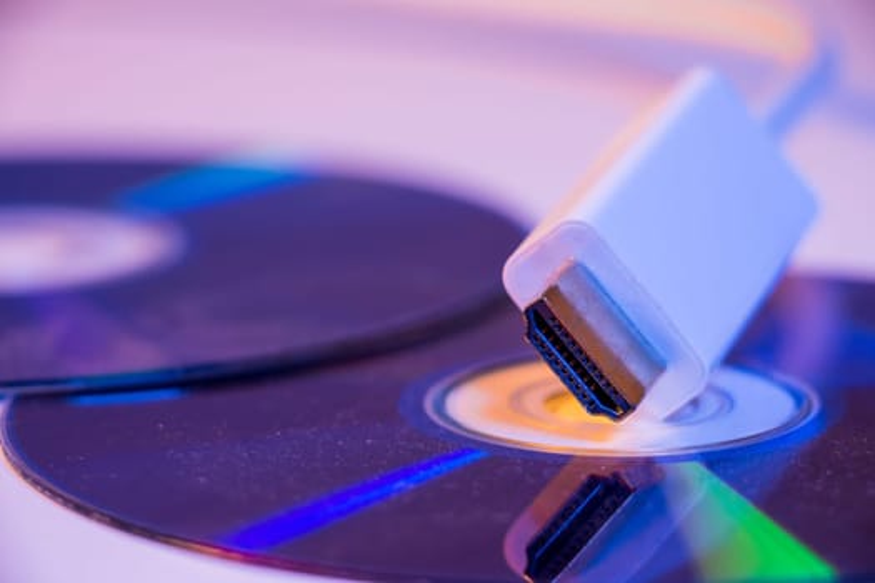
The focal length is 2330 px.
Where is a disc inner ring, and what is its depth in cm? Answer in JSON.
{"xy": [582, 433], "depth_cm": 23.2}
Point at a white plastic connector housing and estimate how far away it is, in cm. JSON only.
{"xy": [674, 234], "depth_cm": 22.3}
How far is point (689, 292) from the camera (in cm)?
21.9
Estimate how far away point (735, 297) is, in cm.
22.8
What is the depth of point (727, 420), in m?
0.237
